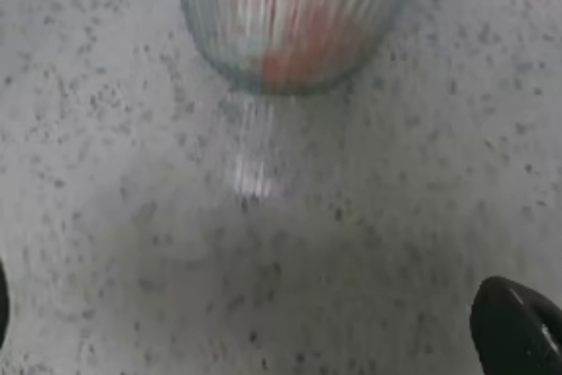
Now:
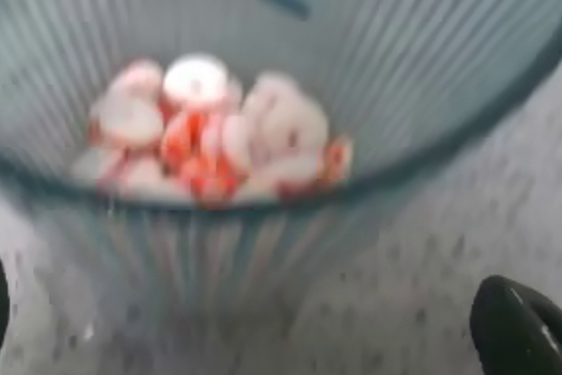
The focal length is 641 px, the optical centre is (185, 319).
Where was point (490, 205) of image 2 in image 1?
[510, 1]
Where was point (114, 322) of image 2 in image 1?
[219, 93]
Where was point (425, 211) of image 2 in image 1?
[458, 6]
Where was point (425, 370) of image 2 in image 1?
[452, 126]
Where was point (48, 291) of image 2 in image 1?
[168, 71]
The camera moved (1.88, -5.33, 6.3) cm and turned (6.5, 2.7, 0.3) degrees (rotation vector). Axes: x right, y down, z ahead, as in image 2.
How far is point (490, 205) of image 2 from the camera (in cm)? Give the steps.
Same point in image 1: (510, 1)
Lens distortion: small
With the camera's turn undone = (510, 1) rotated by (-6.5, -2.7, -0.3) degrees = (457, 91)
Disparity in y = 91 − 205 = -114 px
Pixels from centre = 91 − 319 = -228 px
Depth = (focal length × move down − pixels from centre × move ahead) / disparity = (641 × (-5.33) − (-228) × 6.3) / (-114) = (-3416.53 − (-1436.4)) / (-114) = -1980.13 / (-114) = 17.4 cm
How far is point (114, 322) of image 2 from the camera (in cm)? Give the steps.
Same point in image 1: (219, 93)
Lens distortion: small
With the camera's turn undone = (219, 93) rotated by (-6.5, -2.7, -0.3) degrees = (187, 172)
Disparity in y = 172 − 322 = -150 px
Pixels from centre = 172 − 319 = -147 px
Depth = (focal length × move down − pixels from centre × move ahead) / disparity = (641 × (-5.33) − (-147) × 6.3) / (-150) = (-3416.53 − (-926.1)) / (-150) = -2490.43 / (-150) = 16.6 cm
